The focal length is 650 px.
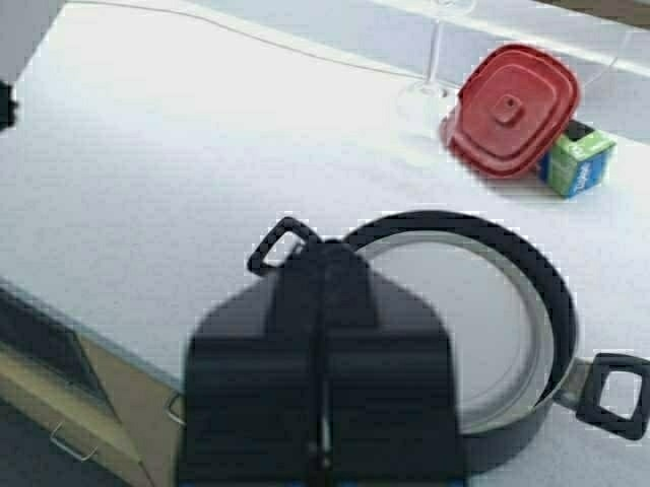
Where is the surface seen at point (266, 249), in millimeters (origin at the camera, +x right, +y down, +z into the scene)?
(-83, 22, 640)

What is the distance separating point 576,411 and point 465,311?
0.127 meters

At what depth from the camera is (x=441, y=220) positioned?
2.102 feet

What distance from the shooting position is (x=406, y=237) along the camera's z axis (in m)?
0.640

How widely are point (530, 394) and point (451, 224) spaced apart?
0.585 ft

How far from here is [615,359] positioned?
0.542 metres

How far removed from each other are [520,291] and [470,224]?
8.0cm

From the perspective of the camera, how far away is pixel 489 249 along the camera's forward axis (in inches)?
24.91

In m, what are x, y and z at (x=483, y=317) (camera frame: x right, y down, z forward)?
(0.120, 0.082, 0.590)

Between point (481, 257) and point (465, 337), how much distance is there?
0.089m

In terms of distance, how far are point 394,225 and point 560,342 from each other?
0.187m

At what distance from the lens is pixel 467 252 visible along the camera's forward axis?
63.4 cm

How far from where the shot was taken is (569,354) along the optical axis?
55.2cm

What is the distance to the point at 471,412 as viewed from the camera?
540mm

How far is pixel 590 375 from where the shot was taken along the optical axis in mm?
533

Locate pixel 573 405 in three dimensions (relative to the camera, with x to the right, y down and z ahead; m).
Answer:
(0.182, 0.147, 0.533)

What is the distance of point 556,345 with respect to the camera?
57.7 cm
